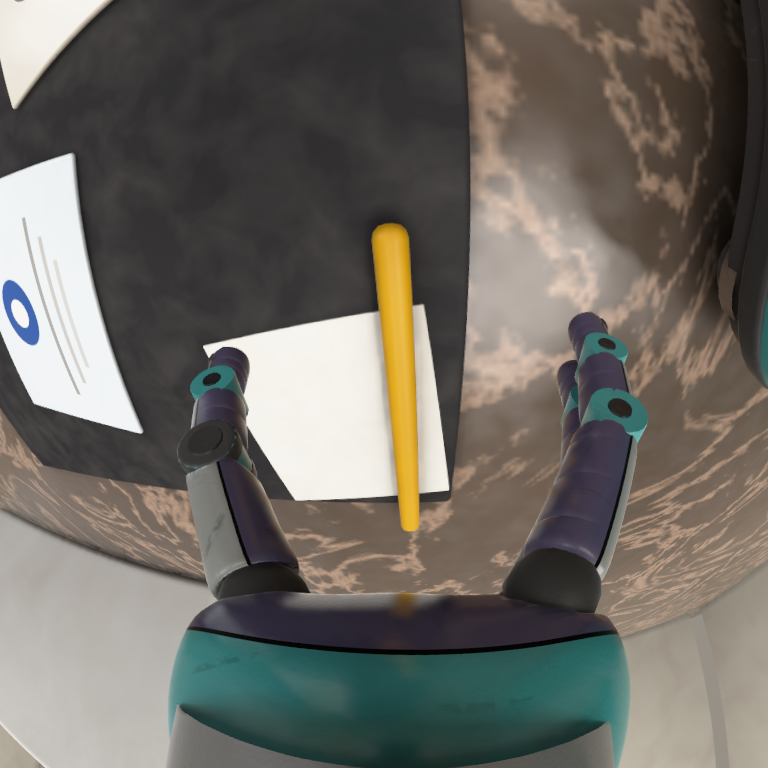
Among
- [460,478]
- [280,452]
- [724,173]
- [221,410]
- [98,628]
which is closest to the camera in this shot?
[221,410]

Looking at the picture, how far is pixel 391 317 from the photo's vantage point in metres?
0.222

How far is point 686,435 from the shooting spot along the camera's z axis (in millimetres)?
331

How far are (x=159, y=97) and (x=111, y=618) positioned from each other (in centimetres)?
105.3

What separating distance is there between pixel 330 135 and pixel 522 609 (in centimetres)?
22.4

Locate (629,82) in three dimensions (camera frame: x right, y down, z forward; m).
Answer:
(0.162, -0.199, 0.133)

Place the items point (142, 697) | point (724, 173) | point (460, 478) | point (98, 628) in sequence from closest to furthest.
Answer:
point (724, 173) < point (460, 478) < point (142, 697) < point (98, 628)

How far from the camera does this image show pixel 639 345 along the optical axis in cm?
26.0

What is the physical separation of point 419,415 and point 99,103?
364mm

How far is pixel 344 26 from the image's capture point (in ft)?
0.413

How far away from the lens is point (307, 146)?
17.5cm

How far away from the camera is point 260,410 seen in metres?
0.307

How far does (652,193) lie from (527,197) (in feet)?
0.339

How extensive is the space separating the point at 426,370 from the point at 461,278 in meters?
0.078

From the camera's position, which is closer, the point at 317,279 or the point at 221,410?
the point at 221,410

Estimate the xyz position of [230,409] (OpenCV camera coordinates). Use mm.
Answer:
(-43, 7, 93)

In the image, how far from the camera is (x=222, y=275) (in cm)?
22.9

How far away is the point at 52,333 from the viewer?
25.3 cm

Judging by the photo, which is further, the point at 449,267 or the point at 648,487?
the point at 648,487

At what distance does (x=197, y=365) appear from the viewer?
281mm

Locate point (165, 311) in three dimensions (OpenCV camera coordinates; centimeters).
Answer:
(-17.7, -5.9, 24.7)

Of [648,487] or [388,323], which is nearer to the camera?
[388,323]

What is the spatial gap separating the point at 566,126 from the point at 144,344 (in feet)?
1.213
